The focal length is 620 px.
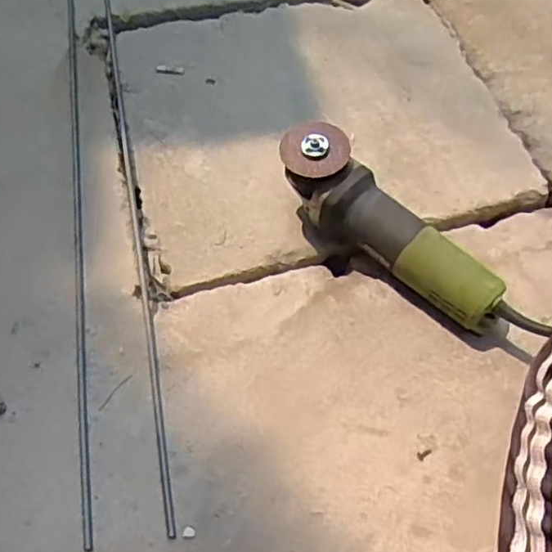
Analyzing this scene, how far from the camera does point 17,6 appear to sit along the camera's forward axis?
98.5 centimetres

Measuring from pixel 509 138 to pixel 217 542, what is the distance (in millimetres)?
653

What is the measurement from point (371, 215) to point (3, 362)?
412 millimetres

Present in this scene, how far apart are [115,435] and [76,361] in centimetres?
9.2

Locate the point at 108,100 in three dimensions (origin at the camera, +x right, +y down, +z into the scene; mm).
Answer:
(-233, -245, 858)

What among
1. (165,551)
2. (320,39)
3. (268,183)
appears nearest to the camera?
(165,551)

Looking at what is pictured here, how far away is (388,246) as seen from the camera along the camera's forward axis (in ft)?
2.183

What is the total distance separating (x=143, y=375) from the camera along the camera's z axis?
0.610m

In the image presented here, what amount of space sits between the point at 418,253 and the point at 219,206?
255mm

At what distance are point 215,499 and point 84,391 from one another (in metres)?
0.167

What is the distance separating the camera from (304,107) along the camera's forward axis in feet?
2.913

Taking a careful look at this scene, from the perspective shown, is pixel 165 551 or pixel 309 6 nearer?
pixel 165 551

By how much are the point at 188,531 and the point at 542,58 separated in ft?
2.798

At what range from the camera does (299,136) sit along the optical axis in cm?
68.1

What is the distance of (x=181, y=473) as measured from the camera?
553 mm

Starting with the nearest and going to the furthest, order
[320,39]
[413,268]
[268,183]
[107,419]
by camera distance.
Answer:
[107,419] → [413,268] → [268,183] → [320,39]

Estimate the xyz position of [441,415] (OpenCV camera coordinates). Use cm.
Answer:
(16.0, 13.6, 59.8)

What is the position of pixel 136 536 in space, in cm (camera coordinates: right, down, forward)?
(-12.1, 22.5, 51.9)

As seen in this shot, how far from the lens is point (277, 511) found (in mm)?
540

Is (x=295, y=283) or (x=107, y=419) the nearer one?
(x=107, y=419)

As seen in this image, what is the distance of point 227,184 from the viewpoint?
78.7 centimetres

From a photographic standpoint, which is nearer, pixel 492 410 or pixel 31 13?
pixel 492 410

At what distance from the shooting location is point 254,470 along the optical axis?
55.7 centimetres
